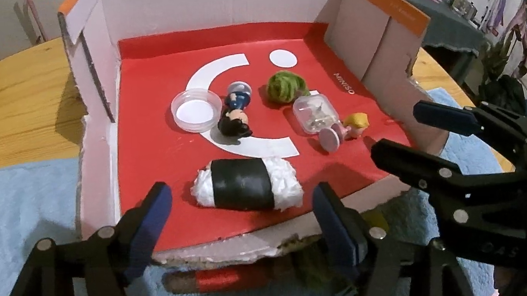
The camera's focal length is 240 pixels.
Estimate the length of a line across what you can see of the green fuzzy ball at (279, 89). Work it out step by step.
Real size ≈ 3.8 cm
Edge pixels: (266, 95), (303, 78)
Size in pixels = √((303 - 266)² + (95 - 78)²) = 41 px
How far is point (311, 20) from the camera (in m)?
0.267
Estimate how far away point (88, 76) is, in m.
0.138
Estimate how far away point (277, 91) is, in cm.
20.5
